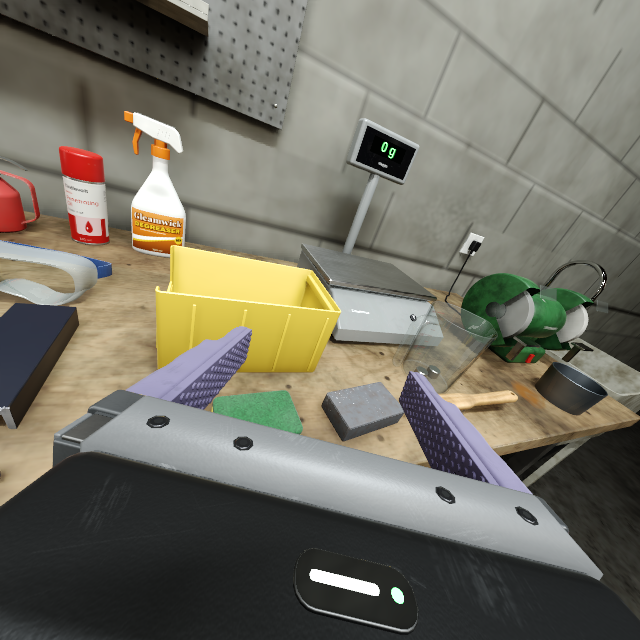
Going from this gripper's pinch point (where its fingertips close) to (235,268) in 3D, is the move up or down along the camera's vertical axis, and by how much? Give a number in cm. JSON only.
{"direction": "up", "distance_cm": 11.9}

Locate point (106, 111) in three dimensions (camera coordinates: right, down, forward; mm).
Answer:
(-458, -447, 563)

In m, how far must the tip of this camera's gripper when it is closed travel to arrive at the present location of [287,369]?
0.246

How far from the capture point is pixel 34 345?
29.1 cm

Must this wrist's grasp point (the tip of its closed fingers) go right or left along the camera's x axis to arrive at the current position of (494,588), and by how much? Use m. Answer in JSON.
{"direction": "right", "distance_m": 0.025}

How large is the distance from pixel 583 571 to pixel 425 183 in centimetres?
102.2

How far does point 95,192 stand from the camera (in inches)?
20.85

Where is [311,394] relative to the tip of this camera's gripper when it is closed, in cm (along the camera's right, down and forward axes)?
(-1.8, 8.2, 21.7)

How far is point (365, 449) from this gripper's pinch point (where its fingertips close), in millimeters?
222

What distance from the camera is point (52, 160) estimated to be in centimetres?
57.8

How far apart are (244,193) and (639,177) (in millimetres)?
1758

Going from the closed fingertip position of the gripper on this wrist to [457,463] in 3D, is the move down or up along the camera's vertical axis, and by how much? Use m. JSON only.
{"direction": "down", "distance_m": 0.027}

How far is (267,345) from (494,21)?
1031mm

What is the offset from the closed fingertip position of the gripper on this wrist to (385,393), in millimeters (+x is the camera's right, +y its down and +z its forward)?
(97, 83, 226)

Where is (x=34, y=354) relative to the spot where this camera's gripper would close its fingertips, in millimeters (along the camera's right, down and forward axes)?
(-311, 5, 99)

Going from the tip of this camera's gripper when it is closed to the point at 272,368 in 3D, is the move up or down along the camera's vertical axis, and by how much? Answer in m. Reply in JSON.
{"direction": "down", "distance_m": 0.042}

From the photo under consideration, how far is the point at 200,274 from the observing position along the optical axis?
0.433 m

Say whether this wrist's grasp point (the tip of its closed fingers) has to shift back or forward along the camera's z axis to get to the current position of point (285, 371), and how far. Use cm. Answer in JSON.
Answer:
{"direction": "forward", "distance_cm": 23.6}

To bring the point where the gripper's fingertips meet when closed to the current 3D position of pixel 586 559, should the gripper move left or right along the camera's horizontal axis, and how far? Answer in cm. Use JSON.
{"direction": "right", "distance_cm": 5.2}

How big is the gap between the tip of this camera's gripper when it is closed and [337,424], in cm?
20.1
